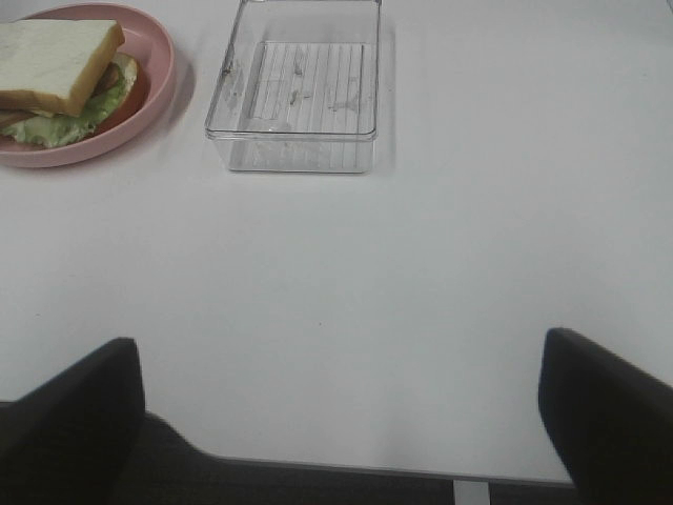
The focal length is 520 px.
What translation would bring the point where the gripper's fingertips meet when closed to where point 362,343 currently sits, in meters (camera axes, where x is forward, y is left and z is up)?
(0.226, -0.017, -0.042)

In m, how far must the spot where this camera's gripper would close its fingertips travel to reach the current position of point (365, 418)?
0.216

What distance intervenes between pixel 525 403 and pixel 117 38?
44.0cm

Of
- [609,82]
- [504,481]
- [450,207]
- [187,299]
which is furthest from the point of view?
[609,82]

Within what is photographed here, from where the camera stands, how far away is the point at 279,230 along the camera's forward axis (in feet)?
1.314

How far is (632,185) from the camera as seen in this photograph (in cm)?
40.7

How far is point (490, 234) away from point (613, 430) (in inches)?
11.94

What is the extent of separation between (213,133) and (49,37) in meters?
0.192

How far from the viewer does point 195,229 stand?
405 millimetres

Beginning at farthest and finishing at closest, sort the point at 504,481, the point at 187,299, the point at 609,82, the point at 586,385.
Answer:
the point at 609,82, the point at 187,299, the point at 504,481, the point at 586,385

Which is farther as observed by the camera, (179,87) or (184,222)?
(179,87)

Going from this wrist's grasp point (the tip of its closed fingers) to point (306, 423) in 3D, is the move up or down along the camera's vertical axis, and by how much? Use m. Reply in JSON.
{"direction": "down", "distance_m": 0.085}

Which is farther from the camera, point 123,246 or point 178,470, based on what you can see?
point 123,246

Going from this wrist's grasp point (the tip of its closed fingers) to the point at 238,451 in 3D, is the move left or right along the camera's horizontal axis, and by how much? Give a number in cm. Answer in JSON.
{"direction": "left", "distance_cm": 5.8}

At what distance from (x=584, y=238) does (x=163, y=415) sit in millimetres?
311

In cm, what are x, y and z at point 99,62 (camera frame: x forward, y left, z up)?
(45.5, 20.3, 14.6)

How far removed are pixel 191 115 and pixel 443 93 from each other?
0.228m

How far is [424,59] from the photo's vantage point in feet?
1.655

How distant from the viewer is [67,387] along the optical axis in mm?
92

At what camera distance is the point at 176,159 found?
447mm

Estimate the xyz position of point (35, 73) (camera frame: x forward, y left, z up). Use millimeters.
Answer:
(434, 246, 130)

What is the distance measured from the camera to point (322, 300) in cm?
36.5

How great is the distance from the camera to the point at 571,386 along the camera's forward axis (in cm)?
10.8

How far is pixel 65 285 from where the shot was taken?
383 mm

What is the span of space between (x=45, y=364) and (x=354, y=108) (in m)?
0.313

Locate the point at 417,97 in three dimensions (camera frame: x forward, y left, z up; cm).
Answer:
(47.5, -7.4, 12.2)

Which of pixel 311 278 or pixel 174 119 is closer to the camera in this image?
pixel 311 278
